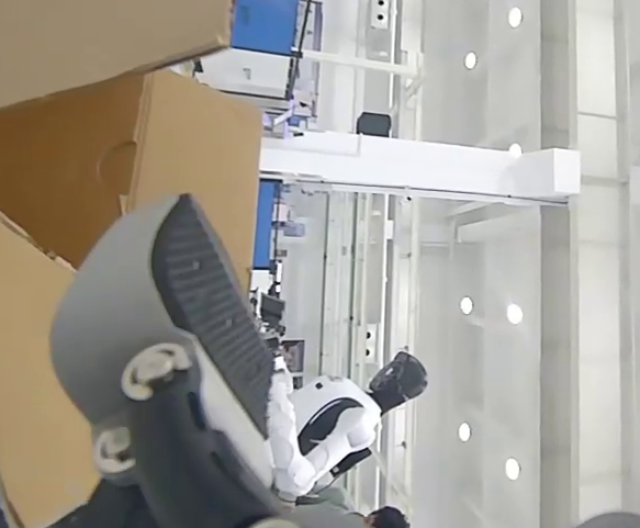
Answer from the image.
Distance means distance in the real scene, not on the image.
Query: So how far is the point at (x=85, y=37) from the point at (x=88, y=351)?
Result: 0.11 metres
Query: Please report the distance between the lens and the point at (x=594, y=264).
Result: 4.68 metres
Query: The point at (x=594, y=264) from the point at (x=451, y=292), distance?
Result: 2.16 metres
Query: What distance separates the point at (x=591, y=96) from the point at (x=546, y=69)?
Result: 0.73 metres
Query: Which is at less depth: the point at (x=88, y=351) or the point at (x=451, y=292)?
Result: the point at (x=88, y=351)
